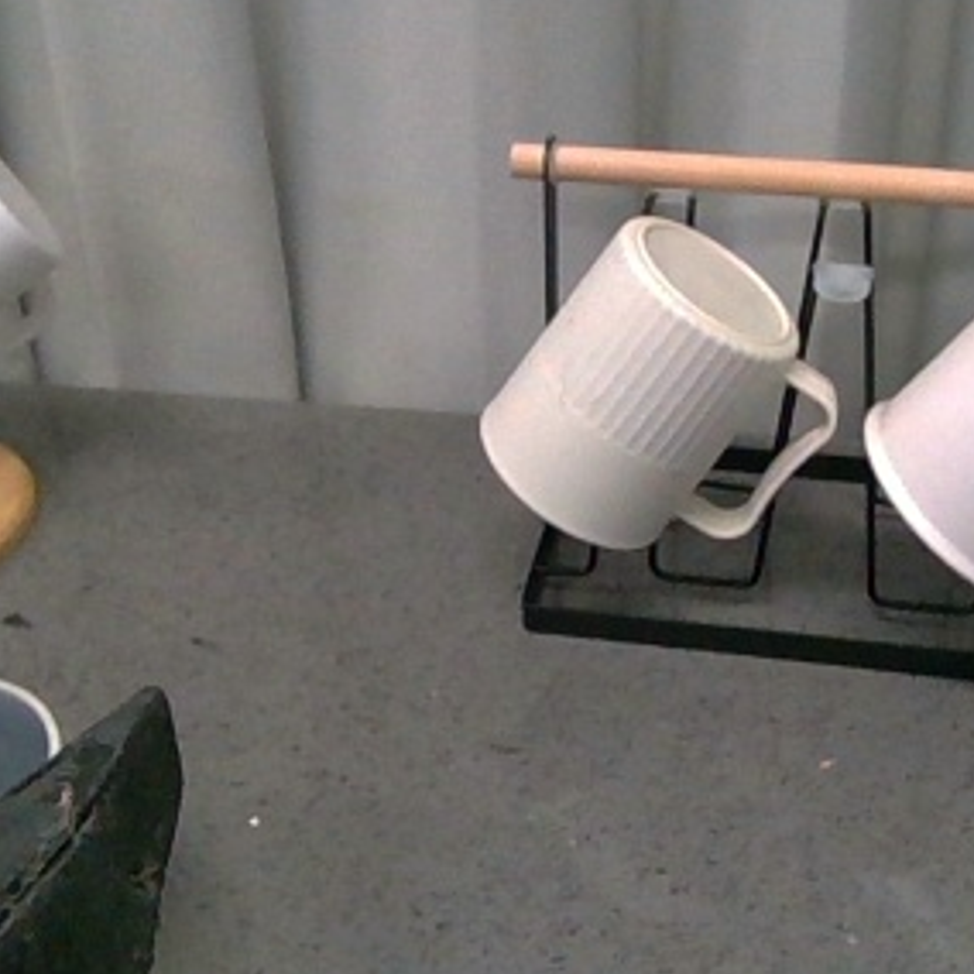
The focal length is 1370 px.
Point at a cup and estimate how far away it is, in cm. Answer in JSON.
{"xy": [673, 341], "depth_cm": 45.3}
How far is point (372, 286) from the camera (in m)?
0.673
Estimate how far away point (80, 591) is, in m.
0.564
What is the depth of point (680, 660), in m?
0.527
